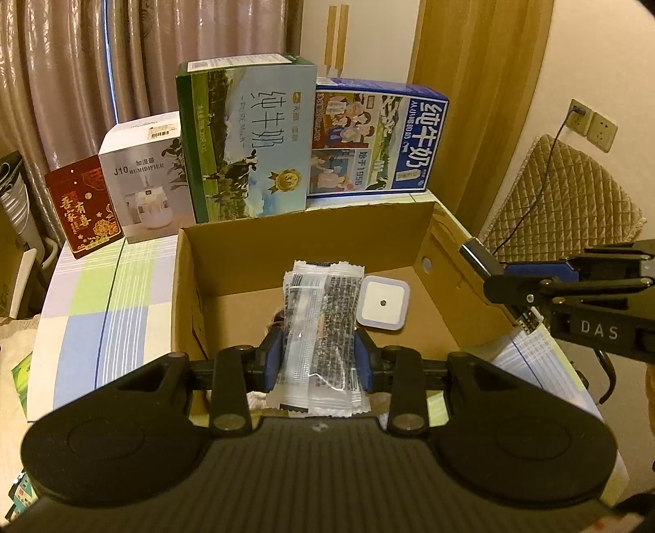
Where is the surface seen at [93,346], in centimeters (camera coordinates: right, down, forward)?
(-31.6, 12.0, 32.9)

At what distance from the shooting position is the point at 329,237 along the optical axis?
15.45 inches

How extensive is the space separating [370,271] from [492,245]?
2.240 feet

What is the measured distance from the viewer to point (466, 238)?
0.352 m

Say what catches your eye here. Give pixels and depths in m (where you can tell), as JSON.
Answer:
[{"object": "cream wall", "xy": [594, 74]}, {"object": "checked cloth", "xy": [102, 295], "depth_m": 0.389}]

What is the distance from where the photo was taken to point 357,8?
2.111 ft

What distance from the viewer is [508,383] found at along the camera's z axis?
0.070 metres

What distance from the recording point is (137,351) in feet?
1.115

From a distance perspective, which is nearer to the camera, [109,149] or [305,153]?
[109,149]

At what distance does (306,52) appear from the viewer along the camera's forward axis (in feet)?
3.407

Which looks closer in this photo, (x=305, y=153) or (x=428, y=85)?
(x=305, y=153)

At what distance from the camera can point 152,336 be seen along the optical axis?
35.9 cm

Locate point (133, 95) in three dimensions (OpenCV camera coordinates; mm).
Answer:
(-799, -705, 986)

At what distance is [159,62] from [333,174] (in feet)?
3.319

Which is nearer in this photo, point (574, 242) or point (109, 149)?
point (109, 149)

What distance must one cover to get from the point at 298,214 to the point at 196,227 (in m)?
0.120

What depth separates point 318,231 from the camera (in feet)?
1.245

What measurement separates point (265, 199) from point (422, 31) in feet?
1.609
